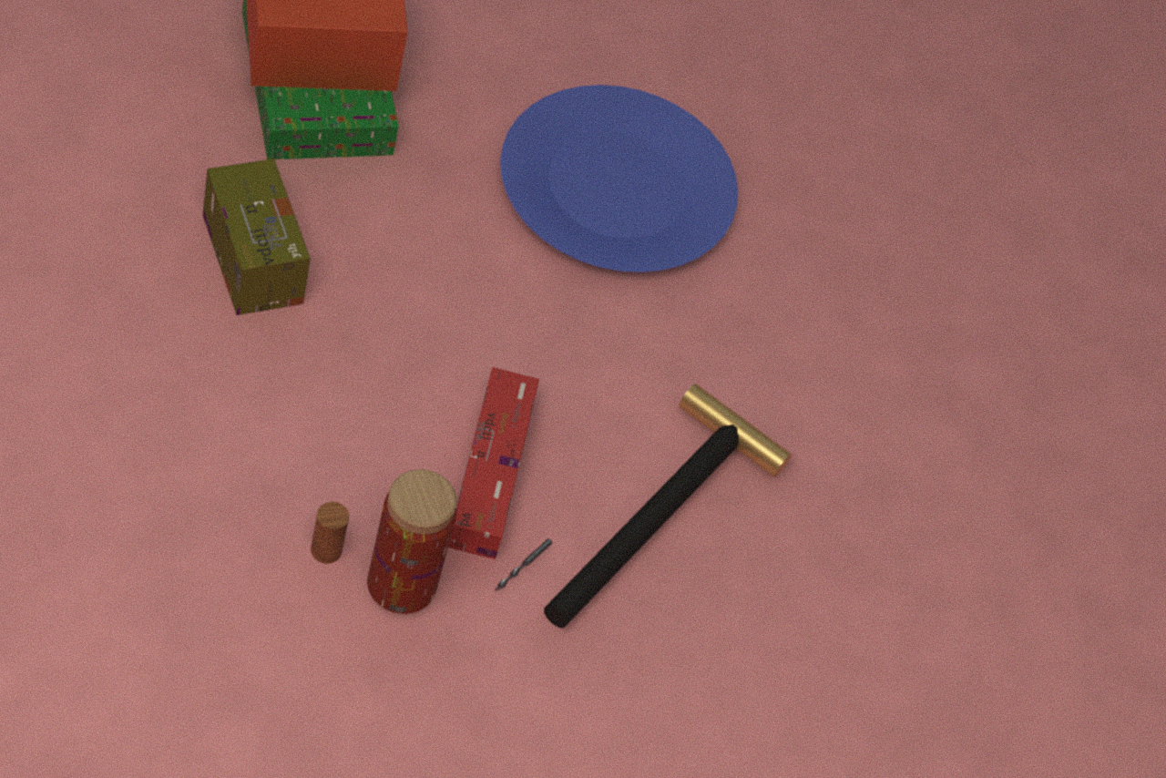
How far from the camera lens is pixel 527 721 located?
2.098m

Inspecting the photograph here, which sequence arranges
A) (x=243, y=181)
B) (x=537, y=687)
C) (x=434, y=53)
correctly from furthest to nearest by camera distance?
1. (x=434, y=53)
2. (x=243, y=181)
3. (x=537, y=687)

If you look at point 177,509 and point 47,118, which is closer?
point 177,509

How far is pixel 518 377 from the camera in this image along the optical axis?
7.395 feet

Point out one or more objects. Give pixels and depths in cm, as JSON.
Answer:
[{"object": "jar", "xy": [412, 541], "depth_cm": 203.6}]

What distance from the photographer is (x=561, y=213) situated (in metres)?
2.417

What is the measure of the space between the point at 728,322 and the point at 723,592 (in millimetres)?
299

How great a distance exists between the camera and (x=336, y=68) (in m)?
2.380

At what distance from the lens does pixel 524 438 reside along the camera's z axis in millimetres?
2217

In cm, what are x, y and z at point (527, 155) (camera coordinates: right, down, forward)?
(-5.4, -22.7, 244.4)

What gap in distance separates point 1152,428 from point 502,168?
671 mm

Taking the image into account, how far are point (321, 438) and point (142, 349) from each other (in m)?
0.181

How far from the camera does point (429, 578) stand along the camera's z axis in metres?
2.092

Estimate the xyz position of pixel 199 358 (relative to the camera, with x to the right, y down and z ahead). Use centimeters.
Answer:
(-34.2, -2.7, 224.9)

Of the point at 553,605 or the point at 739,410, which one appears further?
the point at 739,410

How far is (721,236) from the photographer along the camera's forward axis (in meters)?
2.423

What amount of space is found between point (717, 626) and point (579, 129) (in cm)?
56.2

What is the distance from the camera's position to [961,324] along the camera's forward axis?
2.436 m
